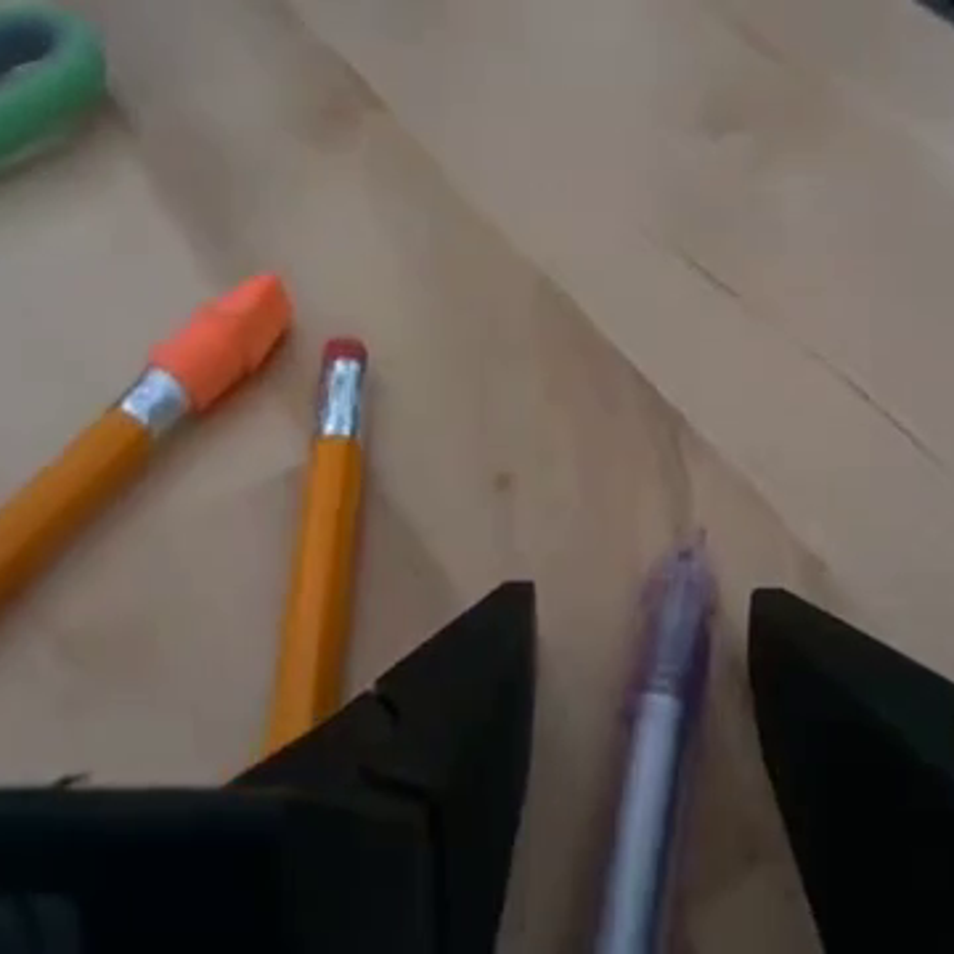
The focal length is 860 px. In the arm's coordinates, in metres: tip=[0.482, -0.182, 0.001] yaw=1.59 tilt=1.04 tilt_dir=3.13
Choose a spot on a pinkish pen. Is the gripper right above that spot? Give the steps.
Pinkish pen: at (650, 756)
Spot straight below the gripper: (654, 647)
Gap right in the picture ≈ -0.001 m
Gap up in the picture ≈ -0.014 m
Picture right, in the arm's axes = (cos(yaw), sin(yaw)) = (cos(1.59), sin(1.59)) = (-0.019, 1.000)
Picture up, in the arm's axes = (-sin(yaw), cos(yaw)) = (-1.000, -0.019)
Move = gap right · picture right + gap up · picture up = -0.001 · (-0.019, 1.000) + (-0.014) · (-1.000, -0.019) = (0.014, -0.001) m
New position = tip + move = (0.482, -0.182) + (0.014, -0.001) = (0.496, -0.183) m
Length of the move = √(0.014² + (-0.001)²) = 0.014 m
Lined up (within 0.02 m)? 0.014 < 0.02, so yes
